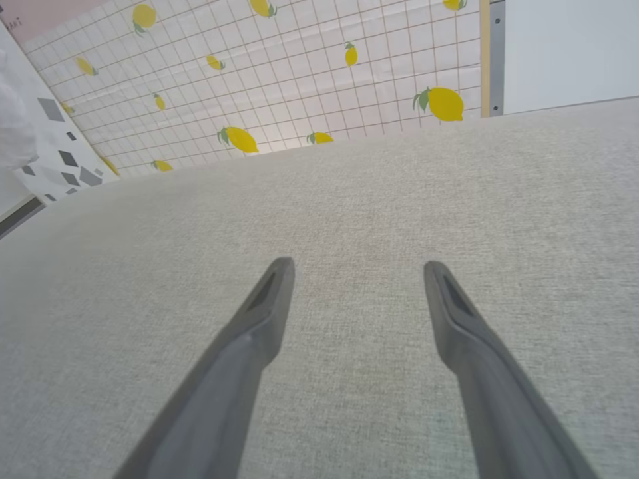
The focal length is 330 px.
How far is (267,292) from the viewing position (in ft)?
0.308

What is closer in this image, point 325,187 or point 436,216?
point 436,216

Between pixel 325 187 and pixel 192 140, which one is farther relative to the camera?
pixel 192 140

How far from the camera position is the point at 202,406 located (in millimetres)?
63

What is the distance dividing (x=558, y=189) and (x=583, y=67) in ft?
2.904

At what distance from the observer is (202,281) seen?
0.785 ft

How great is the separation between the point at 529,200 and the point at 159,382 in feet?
0.812

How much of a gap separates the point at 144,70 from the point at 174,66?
10.0 cm

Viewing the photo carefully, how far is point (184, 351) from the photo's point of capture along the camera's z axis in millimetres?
197

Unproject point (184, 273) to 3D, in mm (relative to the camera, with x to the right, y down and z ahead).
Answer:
(-100, 25, 253)

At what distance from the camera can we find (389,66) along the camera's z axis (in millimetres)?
752

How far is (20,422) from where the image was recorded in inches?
7.90

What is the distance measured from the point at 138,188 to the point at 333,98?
1.854 ft

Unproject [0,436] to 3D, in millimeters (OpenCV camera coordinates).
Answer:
(-189, 117, 199)

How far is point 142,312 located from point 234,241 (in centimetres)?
7.9

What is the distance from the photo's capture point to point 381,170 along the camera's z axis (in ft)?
0.951

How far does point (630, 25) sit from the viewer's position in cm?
69.2

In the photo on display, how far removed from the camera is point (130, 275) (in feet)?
0.906

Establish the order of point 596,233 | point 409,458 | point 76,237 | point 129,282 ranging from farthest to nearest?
point 76,237 > point 129,282 > point 596,233 > point 409,458

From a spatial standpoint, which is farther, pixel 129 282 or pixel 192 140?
pixel 192 140

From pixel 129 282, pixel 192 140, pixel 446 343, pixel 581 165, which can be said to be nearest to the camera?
pixel 446 343

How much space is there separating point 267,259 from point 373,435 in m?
0.136

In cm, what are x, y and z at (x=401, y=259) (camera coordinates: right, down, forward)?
(5.1, 1.2, 19.7)
